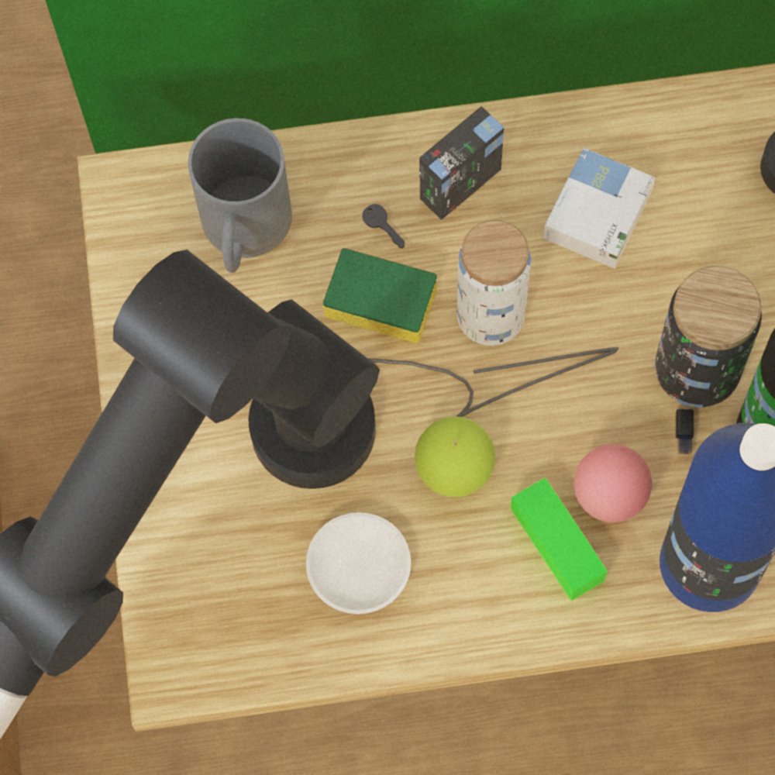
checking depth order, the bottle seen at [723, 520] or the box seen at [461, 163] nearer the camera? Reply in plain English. The bottle sits closer.
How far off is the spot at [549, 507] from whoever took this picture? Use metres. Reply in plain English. 1.79 meters.
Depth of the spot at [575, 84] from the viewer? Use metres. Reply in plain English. That's 2.25 meters.
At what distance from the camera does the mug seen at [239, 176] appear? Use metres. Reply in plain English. Somewhere near 1.93 meters.
